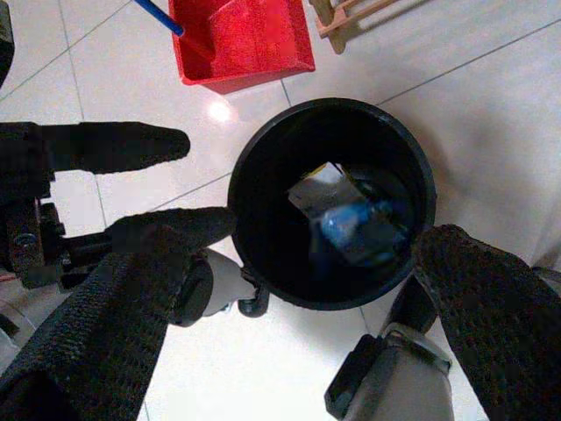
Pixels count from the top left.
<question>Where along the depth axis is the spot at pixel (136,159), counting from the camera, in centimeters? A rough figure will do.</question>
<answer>The spot at pixel (136,159) sits about 19 cm away.</answer>
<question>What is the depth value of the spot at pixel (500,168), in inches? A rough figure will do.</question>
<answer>It's 22 in away.</answer>
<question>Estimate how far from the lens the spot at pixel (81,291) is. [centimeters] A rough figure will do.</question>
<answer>Approximately 7 cm.</answer>
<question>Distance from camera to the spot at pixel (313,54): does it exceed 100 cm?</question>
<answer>no</answer>
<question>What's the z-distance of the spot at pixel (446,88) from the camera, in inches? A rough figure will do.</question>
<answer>I'd estimate 23 in.</answer>
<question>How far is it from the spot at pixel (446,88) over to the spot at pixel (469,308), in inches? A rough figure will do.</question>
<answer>roughly 24 in</answer>
